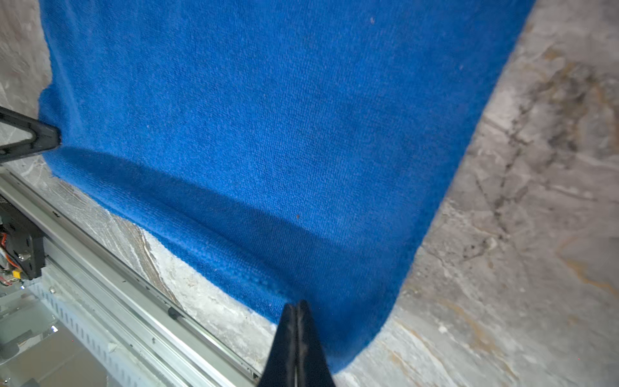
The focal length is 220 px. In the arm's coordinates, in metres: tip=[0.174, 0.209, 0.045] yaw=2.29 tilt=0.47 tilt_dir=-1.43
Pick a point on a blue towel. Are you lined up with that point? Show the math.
Blue towel: pixel (267, 128)
Going straight down, the gripper lands at: (312, 277)
Gap right in the image ≈ -0.021 m
Gap up in the image ≈ 0.074 m
Image right, in the arm's axes = (cos(yaw), sin(yaw)) = (cos(2.29), sin(2.29)) = (-0.659, 0.752)
Image up, in the arm's axes = (-sin(yaw), cos(yaw)) = (-0.752, -0.659)
Move = gap right × image right + gap up × image up = -0.021 × (-0.659, 0.752) + 0.074 × (-0.752, -0.659) = (-0.042, -0.065) m
Target = tip + move = (0.174, 0.209) + (-0.042, -0.065) = (0.132, 0.144) m
Distance to move = √((-0.042)² + (-0.065)²) = 0.077 m
Lined up (within 0.02 m)? 0.077 ≥ 0.02, so no
